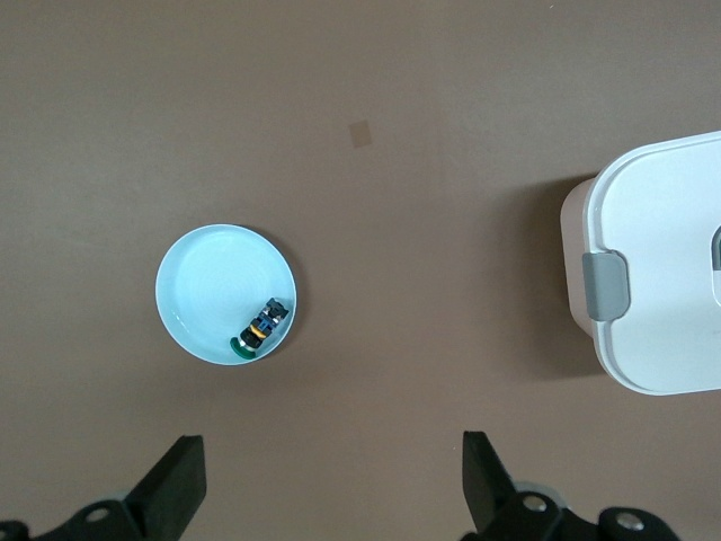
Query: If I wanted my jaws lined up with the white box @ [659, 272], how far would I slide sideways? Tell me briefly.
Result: Estimate: 281 mm right.
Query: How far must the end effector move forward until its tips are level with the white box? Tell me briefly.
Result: Close to 239 mm.
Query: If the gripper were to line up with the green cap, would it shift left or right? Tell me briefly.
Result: Should be left.
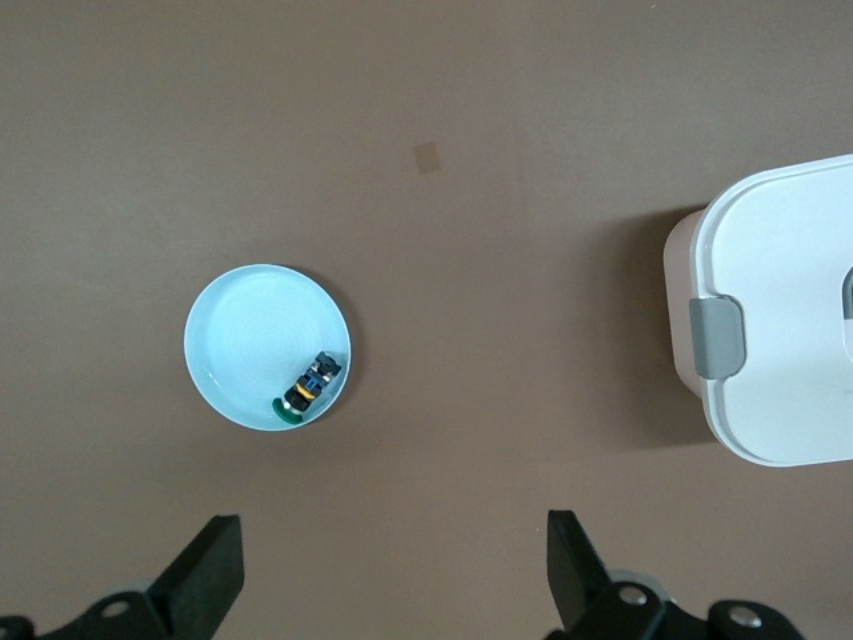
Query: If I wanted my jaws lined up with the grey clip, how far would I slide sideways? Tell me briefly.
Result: Estimate: 235 mm right.
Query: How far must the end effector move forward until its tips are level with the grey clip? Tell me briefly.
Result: Close to 241 mm.
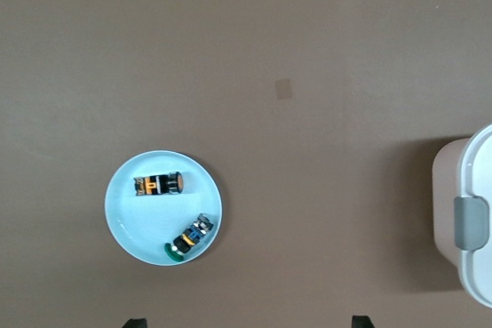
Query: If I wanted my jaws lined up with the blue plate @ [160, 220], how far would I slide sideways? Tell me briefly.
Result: Estimate: 176 mm left.
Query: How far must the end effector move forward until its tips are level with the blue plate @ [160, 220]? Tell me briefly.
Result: Close to 399 mm.
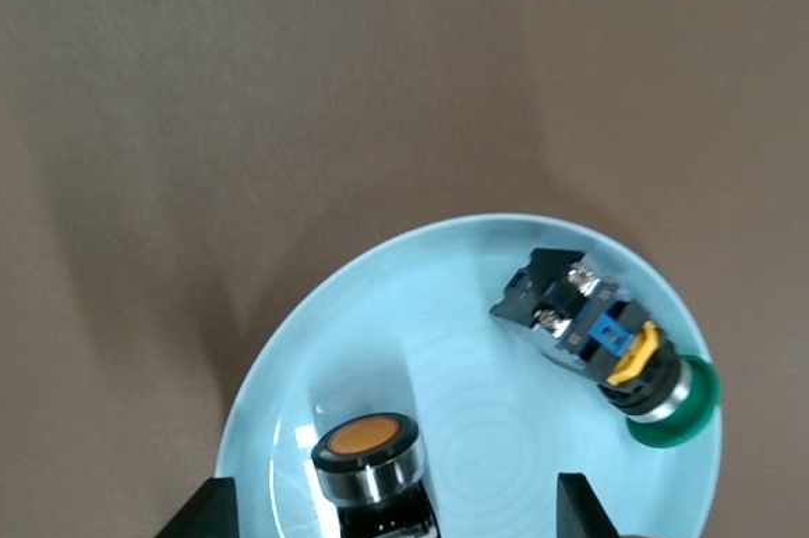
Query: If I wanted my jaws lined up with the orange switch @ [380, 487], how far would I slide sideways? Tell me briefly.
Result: Estimate: 5 mm left.
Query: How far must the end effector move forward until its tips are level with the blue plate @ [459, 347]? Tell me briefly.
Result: Close to 34 mm.
